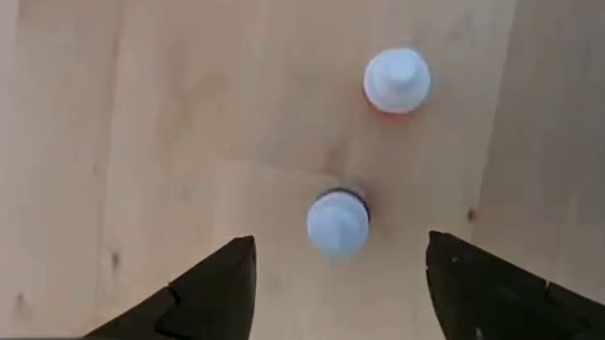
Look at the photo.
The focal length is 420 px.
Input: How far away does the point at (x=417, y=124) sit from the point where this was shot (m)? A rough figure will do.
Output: 0.14 m.
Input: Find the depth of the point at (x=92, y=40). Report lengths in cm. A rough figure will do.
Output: 16 cm.
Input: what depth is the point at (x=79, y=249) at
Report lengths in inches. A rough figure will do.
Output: 7 in.
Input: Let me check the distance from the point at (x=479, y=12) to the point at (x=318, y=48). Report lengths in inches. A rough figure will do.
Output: 2 in.
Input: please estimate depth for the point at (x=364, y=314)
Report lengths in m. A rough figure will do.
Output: 0.15 m.
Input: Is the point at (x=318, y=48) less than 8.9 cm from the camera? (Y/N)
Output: N.
